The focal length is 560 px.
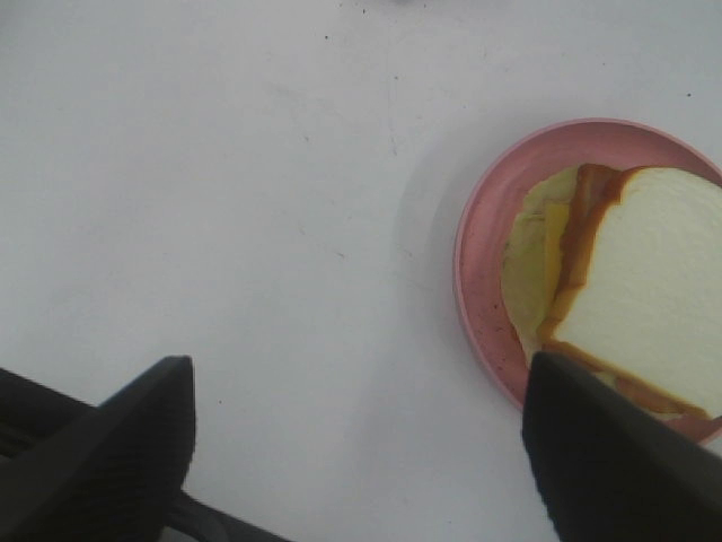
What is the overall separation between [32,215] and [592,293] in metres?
0.337

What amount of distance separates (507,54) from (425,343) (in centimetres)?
21.9

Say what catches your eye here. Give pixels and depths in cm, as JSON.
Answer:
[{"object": "sandwich", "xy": [632, 299], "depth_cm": 32.3}, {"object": "pink plate", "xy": [480, 265], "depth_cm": 36.4}]

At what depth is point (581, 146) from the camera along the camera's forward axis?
38.0 cm

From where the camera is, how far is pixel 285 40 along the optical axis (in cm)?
39.5

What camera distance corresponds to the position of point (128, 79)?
14.75 inches

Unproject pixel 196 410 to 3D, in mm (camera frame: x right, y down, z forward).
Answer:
(-96, 95, 334)

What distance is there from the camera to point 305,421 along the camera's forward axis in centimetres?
33.8

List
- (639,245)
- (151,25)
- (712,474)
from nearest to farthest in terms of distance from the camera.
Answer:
(712,474), (639,245), (151,25)

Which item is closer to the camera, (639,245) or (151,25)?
(639,245)

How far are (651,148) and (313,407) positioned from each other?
0.936 ft

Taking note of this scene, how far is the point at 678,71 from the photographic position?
1.403 feet

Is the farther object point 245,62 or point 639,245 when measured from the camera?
point 245,62

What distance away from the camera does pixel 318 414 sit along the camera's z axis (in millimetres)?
340

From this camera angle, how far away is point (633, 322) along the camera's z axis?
0.321m

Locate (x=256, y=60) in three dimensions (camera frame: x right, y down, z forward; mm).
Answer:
(-71, -129, 389)

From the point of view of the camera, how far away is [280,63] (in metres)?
0.390

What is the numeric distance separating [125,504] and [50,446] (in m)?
0.015
